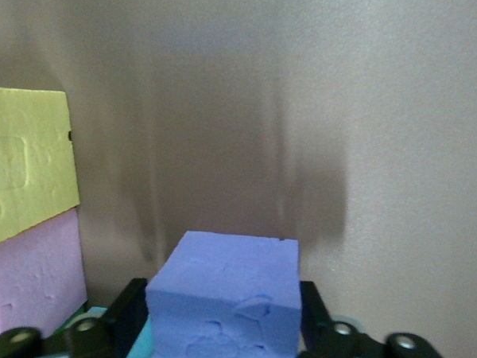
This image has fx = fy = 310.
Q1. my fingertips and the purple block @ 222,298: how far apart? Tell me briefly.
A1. Distance from the fingertips to the purple block @ 222,298: 59 mm.

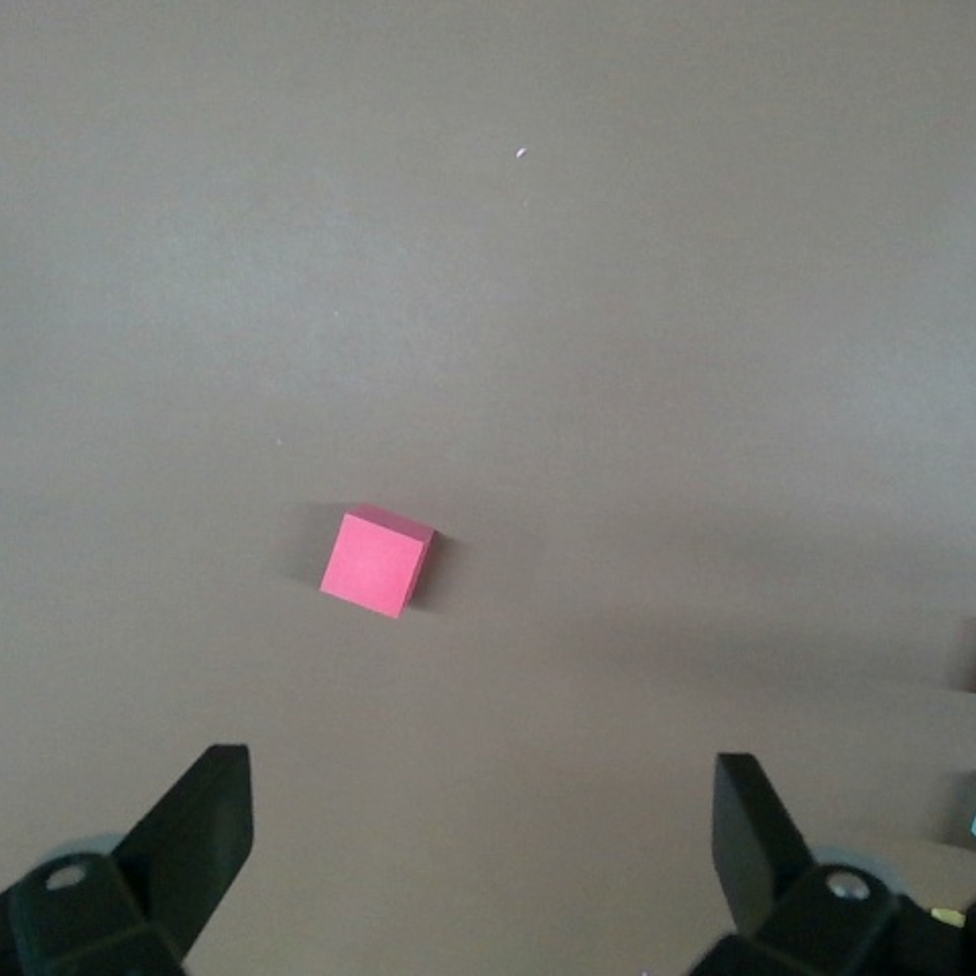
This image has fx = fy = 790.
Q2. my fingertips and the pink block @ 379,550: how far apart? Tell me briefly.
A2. Distance from the fingertips to the pink block @ 379,550: 403 mm.

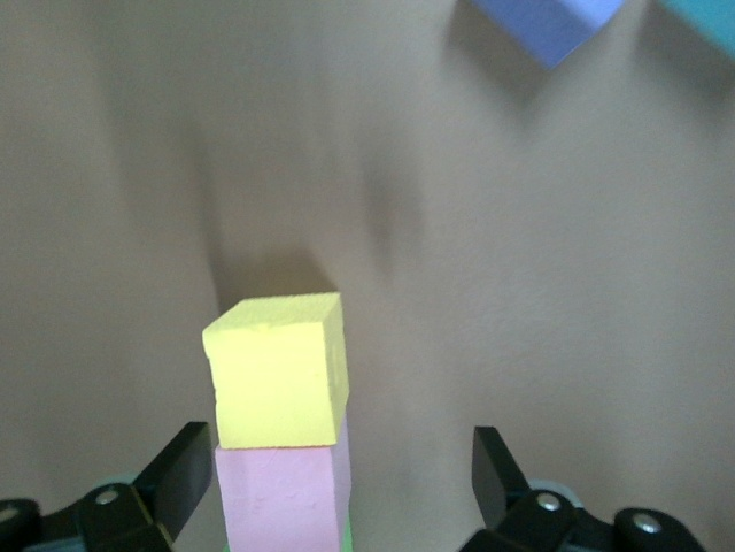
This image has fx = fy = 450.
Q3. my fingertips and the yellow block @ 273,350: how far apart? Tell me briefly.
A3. Distance from the fingertips to the yellow block @ 273,350: 61 mm.

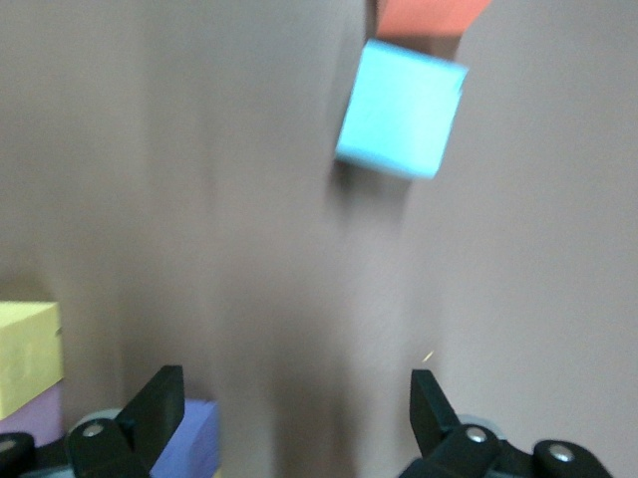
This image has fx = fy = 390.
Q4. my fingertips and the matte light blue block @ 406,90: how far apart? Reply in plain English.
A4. Distance from the fingertips to the matte light blue block @ 406,90: 165 mm.

